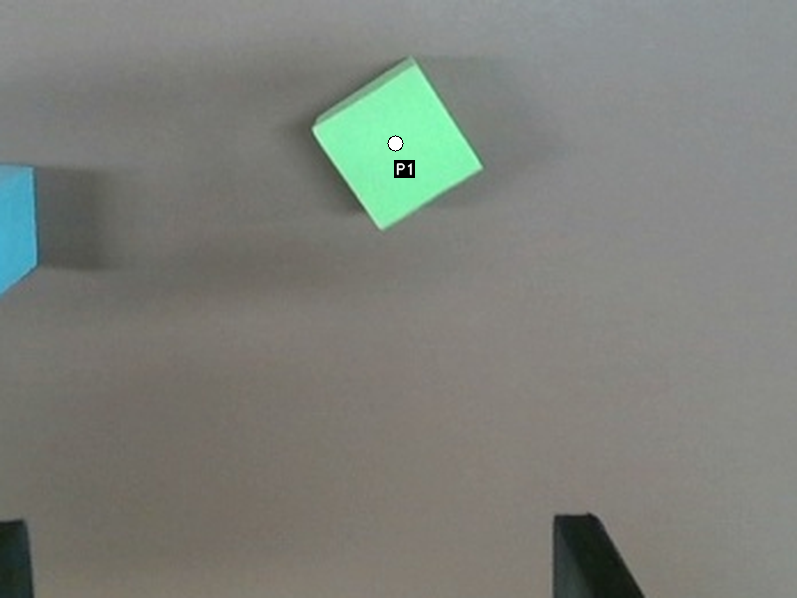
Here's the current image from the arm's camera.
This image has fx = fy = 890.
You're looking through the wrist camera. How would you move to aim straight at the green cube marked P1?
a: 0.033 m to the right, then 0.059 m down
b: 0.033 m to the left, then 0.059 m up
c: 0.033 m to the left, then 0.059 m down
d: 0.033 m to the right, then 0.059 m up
d
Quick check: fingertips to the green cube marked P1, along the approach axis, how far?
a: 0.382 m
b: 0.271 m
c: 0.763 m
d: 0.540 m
b
